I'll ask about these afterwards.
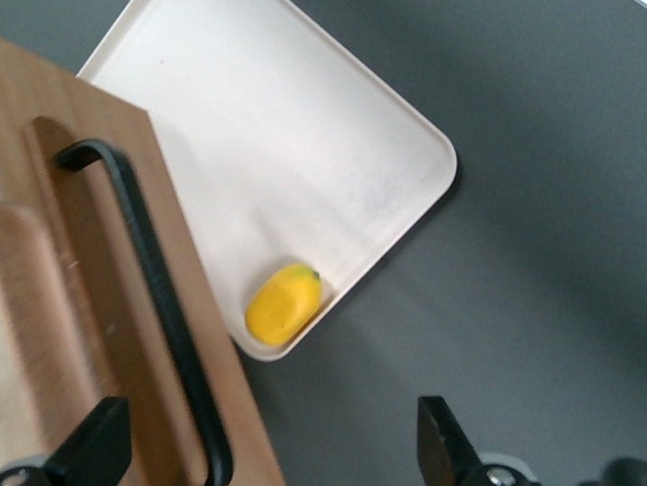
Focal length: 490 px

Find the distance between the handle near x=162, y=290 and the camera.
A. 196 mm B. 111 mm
A

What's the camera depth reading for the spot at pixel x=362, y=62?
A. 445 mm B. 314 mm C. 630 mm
A

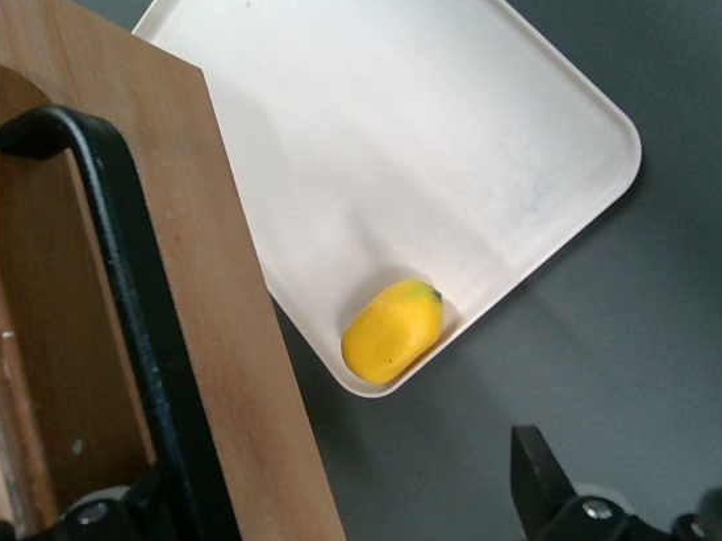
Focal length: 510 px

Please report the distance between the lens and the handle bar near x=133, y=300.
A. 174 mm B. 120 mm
B

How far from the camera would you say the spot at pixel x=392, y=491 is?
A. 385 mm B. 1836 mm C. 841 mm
A

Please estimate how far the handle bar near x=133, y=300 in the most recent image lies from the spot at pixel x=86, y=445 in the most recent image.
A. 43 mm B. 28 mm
A

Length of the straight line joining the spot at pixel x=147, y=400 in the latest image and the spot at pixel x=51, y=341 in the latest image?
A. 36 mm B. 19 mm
A

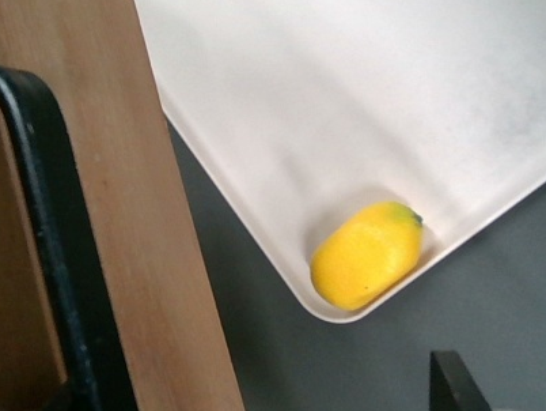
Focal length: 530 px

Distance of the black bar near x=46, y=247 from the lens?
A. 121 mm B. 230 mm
A

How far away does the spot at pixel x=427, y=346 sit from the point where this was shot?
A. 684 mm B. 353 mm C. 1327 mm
B

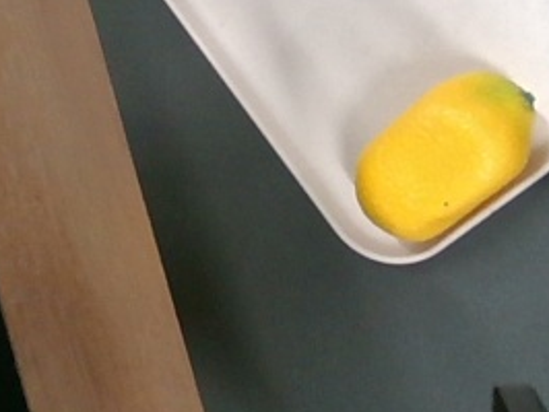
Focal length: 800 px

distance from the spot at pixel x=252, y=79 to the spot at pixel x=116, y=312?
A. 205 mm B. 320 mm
A

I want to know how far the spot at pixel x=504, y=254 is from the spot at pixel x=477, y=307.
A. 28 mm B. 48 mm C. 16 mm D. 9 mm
A

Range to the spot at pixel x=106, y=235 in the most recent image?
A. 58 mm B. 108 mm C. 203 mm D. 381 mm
C

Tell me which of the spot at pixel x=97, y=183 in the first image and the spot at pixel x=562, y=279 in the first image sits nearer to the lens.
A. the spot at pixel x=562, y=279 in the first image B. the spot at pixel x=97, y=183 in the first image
B

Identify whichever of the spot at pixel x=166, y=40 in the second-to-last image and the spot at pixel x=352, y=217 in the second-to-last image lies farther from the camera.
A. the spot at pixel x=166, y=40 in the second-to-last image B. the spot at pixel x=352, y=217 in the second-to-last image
A

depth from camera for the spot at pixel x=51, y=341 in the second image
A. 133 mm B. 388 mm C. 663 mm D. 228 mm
A

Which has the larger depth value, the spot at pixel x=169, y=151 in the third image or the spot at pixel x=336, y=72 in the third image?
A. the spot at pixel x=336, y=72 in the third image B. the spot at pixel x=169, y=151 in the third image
A

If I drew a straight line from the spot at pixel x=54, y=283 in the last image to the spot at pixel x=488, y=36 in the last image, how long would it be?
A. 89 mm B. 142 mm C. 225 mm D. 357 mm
C

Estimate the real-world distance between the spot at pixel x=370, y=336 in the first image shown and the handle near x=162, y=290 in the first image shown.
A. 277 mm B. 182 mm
A

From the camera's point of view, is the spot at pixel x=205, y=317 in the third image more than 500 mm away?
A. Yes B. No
B

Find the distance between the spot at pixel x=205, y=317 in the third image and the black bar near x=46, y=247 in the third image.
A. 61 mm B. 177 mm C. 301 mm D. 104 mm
D

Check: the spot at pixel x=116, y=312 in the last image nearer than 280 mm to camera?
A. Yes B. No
A

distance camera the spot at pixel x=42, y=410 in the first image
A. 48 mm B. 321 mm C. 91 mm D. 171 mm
D

